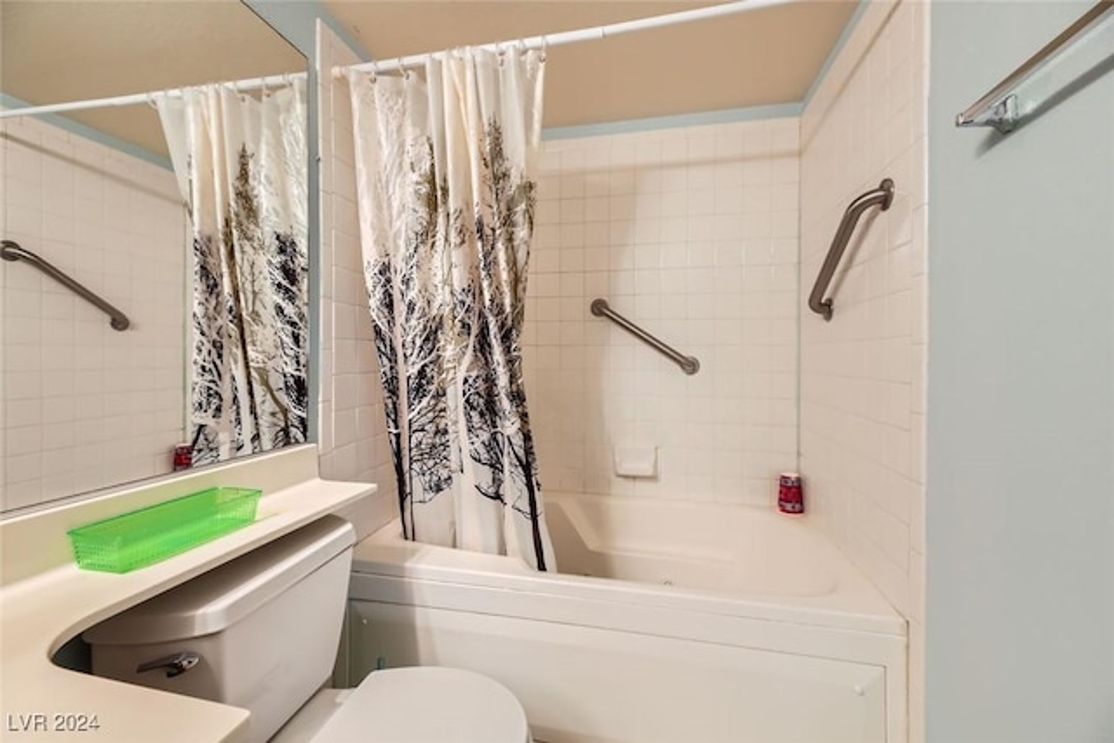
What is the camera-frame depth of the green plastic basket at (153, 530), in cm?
72.6
